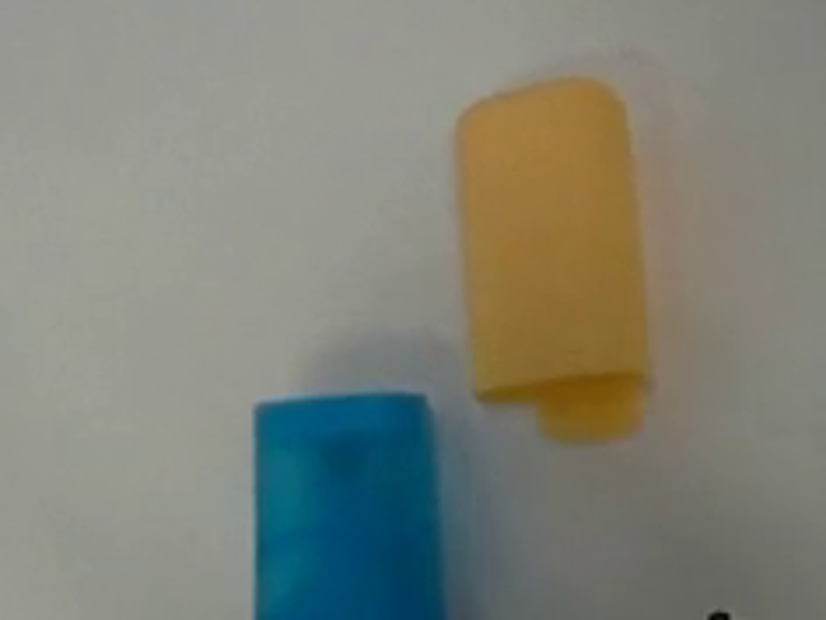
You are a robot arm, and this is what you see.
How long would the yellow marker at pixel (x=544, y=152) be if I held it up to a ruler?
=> approx. 4.6 cm
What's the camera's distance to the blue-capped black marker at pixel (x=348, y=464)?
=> approx. 18.1 cm
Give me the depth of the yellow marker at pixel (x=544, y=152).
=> approx. 17.2 cm
